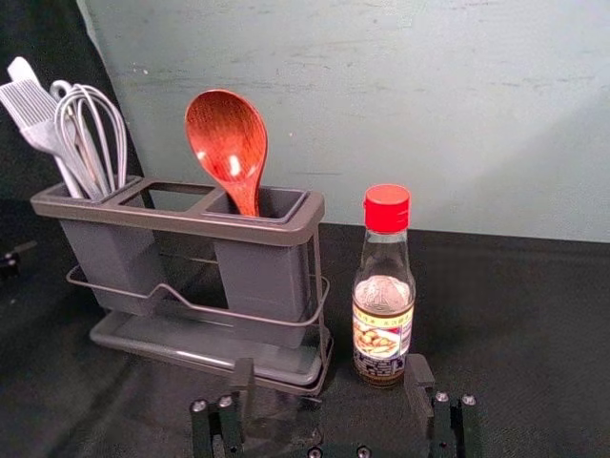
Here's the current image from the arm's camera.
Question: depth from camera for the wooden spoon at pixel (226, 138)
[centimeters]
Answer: 28.2

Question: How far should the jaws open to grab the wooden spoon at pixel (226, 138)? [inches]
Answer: 2.9

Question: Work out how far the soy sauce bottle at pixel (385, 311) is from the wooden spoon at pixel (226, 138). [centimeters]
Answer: 17.4

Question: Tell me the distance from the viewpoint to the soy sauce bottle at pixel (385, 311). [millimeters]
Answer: 275

